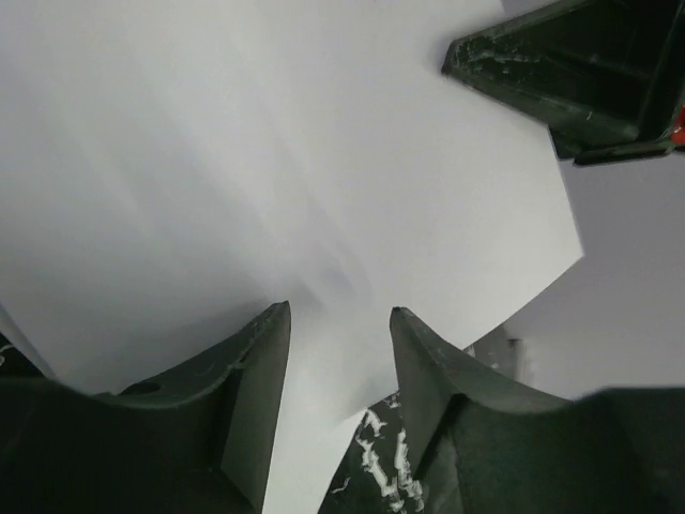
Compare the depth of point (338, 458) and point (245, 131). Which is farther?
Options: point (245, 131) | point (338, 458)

point (338, 458)

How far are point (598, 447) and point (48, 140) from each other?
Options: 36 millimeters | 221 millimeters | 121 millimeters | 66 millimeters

121 millimeters

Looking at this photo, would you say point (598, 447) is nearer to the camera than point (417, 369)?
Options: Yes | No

Yes

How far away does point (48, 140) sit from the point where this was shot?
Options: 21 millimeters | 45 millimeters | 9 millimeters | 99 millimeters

99 millimeters

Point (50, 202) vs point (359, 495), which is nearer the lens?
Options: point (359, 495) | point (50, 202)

point (50, 202)

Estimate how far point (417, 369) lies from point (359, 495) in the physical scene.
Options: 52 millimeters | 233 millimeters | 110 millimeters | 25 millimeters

110 millimeters

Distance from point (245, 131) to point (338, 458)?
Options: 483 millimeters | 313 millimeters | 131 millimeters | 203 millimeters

131 millimeters

